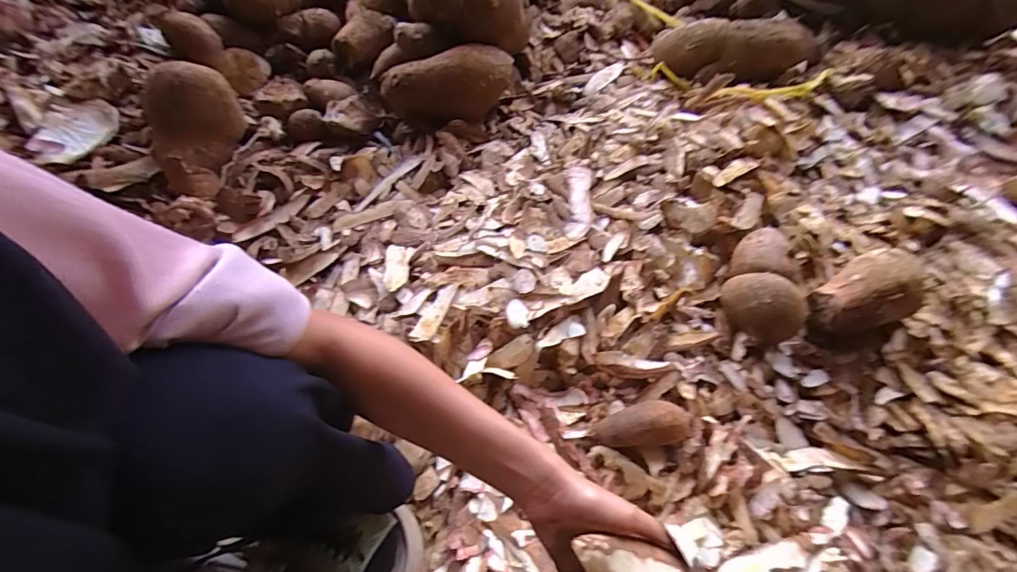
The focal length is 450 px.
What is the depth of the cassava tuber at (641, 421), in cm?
52.8
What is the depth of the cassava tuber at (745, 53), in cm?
82.8
